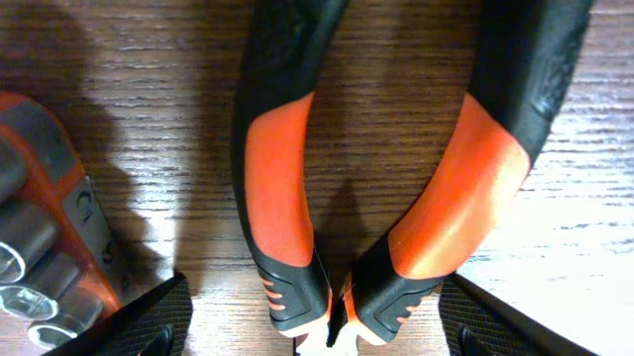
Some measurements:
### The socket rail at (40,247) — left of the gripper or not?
Yes.

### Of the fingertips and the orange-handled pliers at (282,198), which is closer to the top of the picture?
The orange-handled pliers at (282,198).

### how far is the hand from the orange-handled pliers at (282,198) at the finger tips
~48 mm.

